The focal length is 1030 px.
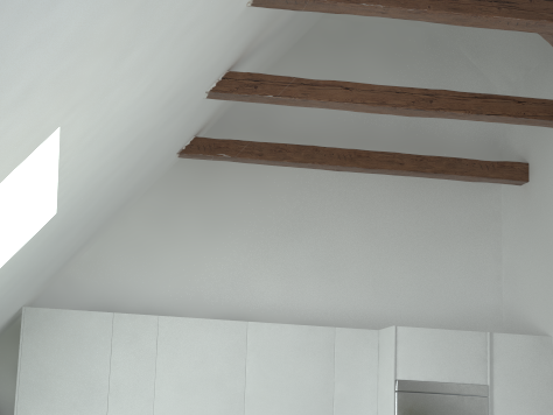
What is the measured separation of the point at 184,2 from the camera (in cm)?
355

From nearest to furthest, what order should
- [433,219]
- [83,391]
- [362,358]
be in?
[83,391]
[362,358]
[433,219]

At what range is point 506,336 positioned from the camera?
699cm

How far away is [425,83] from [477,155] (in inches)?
26.6

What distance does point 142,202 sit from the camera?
741 cm

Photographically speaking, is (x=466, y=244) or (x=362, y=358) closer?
(x=362, y=358)

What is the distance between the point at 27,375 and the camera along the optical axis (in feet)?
21.4

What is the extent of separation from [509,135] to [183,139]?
2628 millimetres

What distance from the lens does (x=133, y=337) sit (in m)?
6.74

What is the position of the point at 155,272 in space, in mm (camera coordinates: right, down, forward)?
(-860, 462, 7330)

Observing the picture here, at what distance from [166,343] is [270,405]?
80 cm

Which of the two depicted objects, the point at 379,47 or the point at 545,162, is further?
the point at 379,47

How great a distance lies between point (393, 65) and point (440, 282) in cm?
168

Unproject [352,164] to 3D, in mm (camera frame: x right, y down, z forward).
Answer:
(525, -295, 7342)

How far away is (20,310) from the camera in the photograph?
672 cm

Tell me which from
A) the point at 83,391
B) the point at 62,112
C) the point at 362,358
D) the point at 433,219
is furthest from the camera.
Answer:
the point at 433,219

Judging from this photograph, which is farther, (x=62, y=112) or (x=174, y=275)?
(x=174, y=275)

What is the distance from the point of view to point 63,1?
2.42 m

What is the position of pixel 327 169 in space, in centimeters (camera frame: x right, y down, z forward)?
(35, -27, 742)

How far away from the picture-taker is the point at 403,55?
8.09m

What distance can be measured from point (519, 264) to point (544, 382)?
984 millimetres

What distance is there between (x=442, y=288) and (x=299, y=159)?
1494 millimetres

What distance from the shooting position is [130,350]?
672cm
